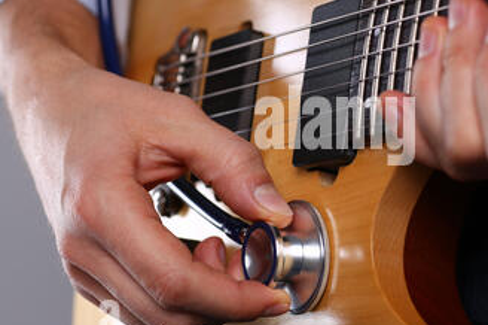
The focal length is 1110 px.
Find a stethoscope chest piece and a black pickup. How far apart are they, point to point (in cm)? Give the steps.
Stethoscope chest piece: pixel (290, 257), depth ≈ 46.5 cm
Black pickup: pixel (332, 78), depth ≈ 48.4 cm
Difference in the image plane ≈ 7.8 cm
Depth difference = 48.4 − 46.5 = 1.9 cm
Straight-line distance = √(difference in the image plane² + depth difference²) = √(7.8² + 1.9²) = 8.0 cm
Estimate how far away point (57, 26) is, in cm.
63.5
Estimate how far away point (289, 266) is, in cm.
46.6
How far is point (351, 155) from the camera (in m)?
0.473
